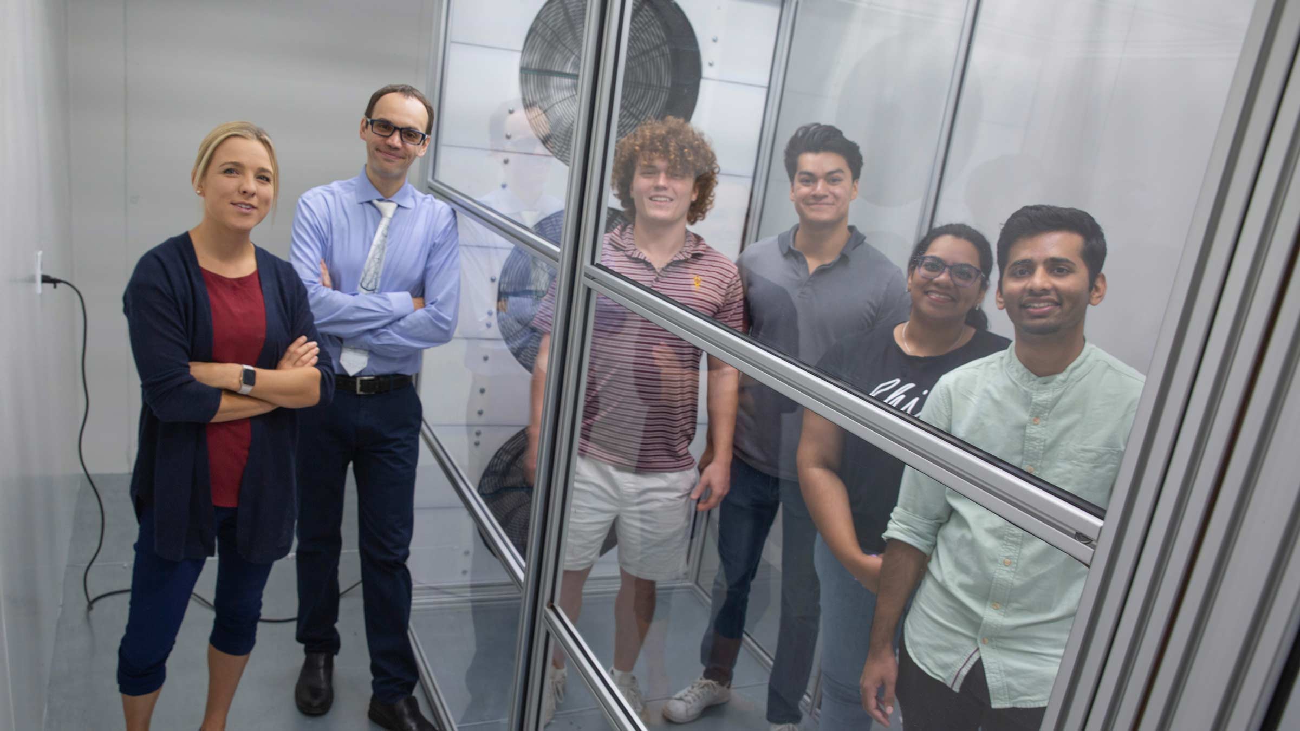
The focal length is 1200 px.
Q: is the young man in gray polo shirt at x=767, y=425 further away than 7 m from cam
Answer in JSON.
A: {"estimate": false}
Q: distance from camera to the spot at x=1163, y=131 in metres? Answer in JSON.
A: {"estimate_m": 2.63}
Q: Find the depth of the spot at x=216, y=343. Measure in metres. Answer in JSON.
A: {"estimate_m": 5.03}
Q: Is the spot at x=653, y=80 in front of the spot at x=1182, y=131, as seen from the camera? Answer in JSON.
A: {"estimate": false}
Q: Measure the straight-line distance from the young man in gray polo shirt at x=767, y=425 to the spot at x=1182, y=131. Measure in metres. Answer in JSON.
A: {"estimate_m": 1.49}
